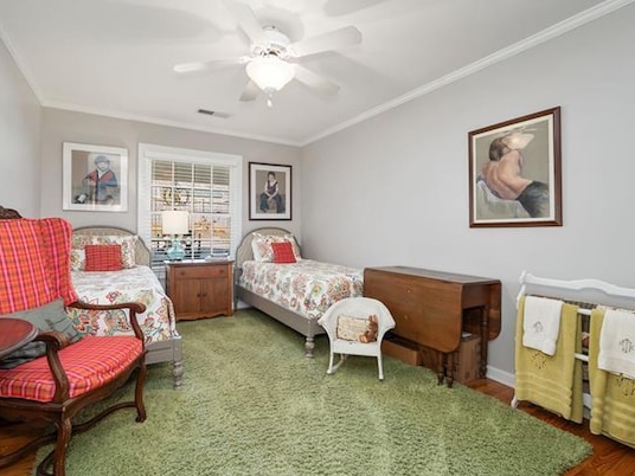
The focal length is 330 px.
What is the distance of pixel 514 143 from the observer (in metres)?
2.71

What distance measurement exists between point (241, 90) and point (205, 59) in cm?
67

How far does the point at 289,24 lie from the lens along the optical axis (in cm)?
233

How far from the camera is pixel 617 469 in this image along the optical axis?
1816 mm

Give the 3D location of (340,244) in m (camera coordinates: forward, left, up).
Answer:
(4.73, -0.31, -0.09)

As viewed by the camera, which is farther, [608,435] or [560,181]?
[560,181]

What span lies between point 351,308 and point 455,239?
1.18 metres

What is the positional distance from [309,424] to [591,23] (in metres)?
3.18

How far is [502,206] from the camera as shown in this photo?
2793 mm

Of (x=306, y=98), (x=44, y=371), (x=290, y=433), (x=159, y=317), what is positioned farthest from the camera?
(x=306, y=98)

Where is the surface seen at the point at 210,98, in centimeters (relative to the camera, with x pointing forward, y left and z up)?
(365, 120, 155)

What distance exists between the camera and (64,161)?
3.82 meters

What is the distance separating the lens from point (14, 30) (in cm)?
231

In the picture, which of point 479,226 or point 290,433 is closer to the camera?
point 290,433

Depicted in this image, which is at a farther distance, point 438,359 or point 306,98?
point 306,98

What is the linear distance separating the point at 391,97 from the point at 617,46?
73.9 inches

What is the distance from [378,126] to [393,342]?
8.10ft

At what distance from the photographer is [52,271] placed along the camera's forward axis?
2.05 m

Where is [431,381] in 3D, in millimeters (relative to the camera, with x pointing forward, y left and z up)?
(2683, -884, -1122)

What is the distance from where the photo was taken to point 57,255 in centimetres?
211

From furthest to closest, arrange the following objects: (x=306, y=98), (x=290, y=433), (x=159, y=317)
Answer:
(x=306, y=98) > (x=159, y=317) > (x=290, y=433)

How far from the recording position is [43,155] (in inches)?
146

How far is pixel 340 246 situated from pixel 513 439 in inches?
119
